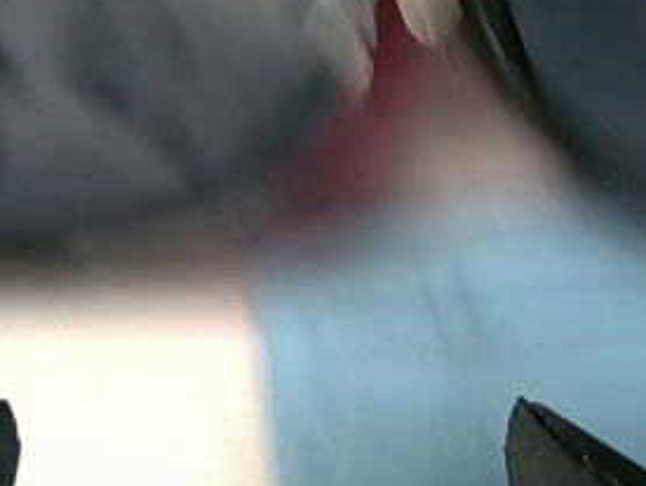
### Need depth of pixel <102, 407> from the camera.
34.4 cm

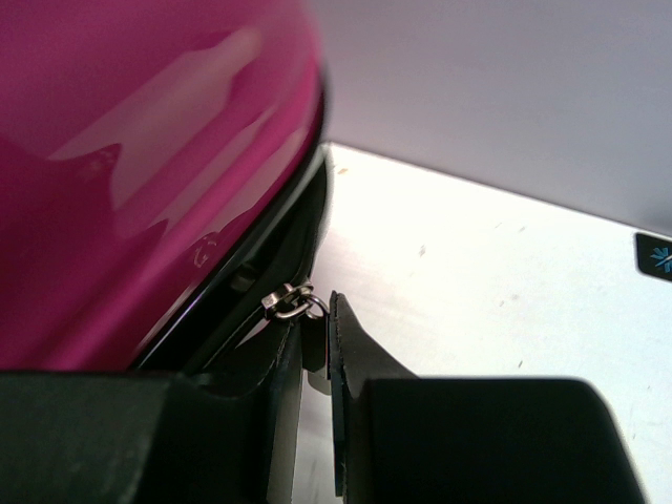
### Need depth of pixel <627, 316> from the camera.
25.3 cm

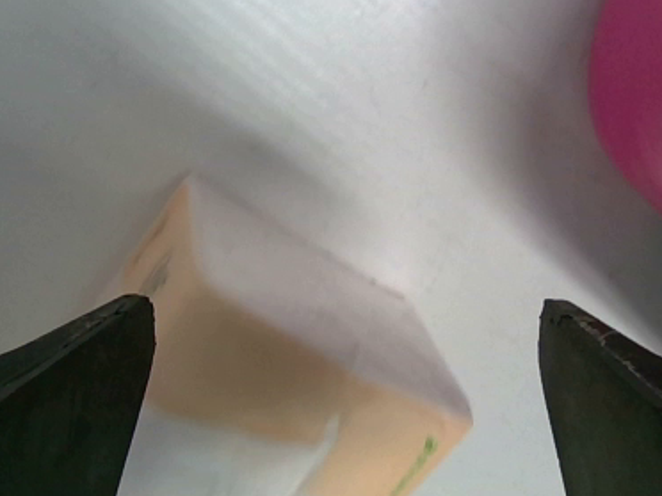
### Need depth of pixel <337, 143> from the camera.
22.5 cm

